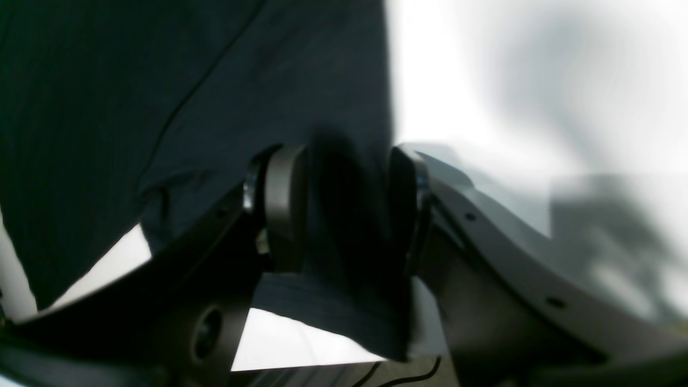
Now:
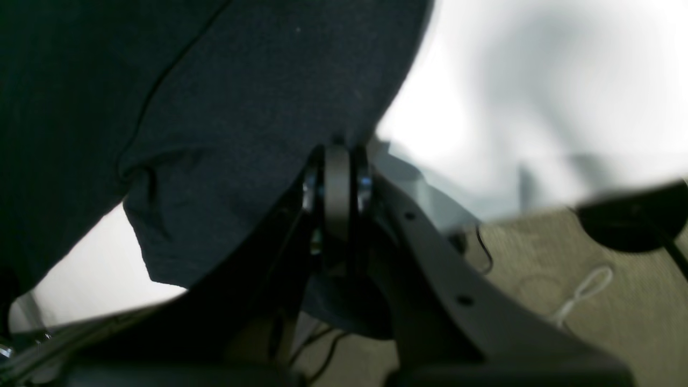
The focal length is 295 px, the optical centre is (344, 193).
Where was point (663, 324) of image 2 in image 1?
out of view
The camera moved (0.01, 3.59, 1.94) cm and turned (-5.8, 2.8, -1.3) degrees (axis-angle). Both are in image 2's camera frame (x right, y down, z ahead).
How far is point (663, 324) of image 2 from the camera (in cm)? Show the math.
Same point in image 1: out of view, so can't triangulate
Depth by eye ~ 69.8 cm
